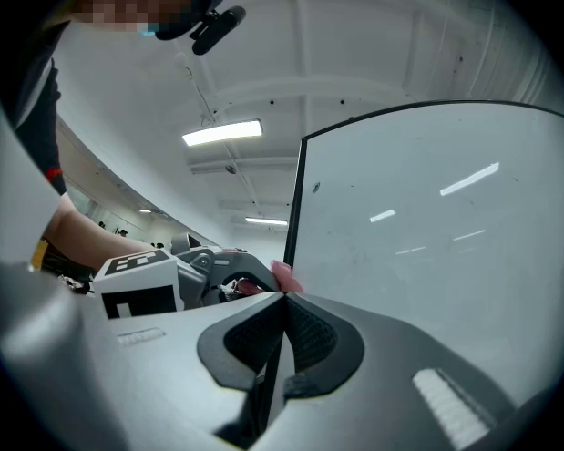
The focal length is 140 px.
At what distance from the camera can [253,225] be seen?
205.31 inches

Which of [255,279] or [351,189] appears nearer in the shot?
[255,279]

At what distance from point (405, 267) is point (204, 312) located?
8.03 inches

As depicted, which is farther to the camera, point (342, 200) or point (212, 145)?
point (212, 145)

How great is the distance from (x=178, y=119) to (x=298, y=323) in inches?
143.08

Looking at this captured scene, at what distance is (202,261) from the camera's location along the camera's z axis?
117 mm

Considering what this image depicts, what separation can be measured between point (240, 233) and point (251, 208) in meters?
1.40

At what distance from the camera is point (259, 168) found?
2829 millimetres

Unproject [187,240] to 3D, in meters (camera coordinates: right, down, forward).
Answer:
(-0.107, 0.016, 0.138)

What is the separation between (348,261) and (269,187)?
3514 mm

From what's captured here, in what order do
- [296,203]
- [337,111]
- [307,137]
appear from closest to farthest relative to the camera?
[296,203] < [307,137] < [337,111]

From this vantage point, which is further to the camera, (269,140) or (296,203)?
(269,140)

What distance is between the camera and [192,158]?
113.63 inches

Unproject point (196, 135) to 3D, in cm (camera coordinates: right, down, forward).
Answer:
(-118.0, -123.5, 151.8)

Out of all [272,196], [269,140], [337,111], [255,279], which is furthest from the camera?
[272,196]

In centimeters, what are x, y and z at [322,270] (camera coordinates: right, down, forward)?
(5.8, 6.5, 19.1)

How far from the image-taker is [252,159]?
8.761 feet

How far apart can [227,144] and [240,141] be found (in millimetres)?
301

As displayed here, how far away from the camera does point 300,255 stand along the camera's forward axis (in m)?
0.22

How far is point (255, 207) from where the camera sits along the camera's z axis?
4360 millimetres

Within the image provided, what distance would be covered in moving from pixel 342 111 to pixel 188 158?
11.575 feet

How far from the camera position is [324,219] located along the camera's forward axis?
224mm

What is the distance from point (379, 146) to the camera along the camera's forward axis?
0.707 ft
